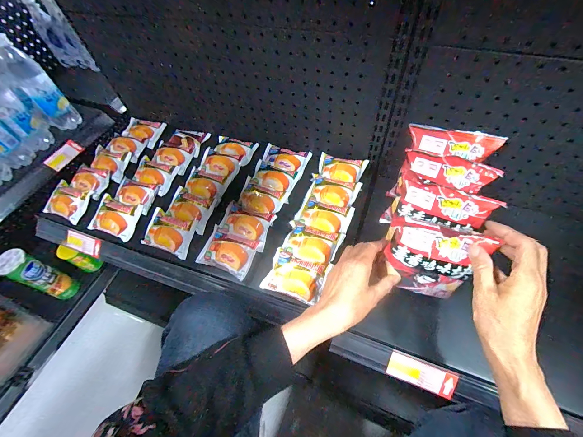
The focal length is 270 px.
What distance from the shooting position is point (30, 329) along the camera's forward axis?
712 millimetres

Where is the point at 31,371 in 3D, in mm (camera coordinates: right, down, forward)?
(-690, 407, 718)

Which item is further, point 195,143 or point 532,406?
point 195,143

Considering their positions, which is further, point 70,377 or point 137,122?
point 70,377

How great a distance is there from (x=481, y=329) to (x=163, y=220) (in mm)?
519

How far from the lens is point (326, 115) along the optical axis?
1.774ft

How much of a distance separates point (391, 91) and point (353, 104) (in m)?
0.071

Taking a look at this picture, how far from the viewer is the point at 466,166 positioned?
0.405 m

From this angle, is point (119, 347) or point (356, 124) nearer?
point (356, 124)

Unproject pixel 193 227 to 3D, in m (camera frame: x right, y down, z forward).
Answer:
(-0.190, 0.018, 0.524)

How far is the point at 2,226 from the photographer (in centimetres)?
62.3

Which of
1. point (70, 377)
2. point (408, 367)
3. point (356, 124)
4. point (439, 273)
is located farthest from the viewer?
point (70, 377)

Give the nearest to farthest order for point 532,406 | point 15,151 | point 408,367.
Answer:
point 532,406
point 408,367
point 15,151

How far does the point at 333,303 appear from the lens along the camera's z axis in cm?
35.5

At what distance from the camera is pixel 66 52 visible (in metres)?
0.875

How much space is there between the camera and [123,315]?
34.81 inches

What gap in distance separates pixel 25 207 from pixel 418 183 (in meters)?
0.865

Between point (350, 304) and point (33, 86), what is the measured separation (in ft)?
2.733

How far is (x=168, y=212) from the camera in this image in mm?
554

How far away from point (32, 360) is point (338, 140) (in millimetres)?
963

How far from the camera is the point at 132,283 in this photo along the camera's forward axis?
889mm

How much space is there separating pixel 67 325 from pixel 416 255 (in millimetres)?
944

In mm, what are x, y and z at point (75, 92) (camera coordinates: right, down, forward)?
(-553, -324, 694)
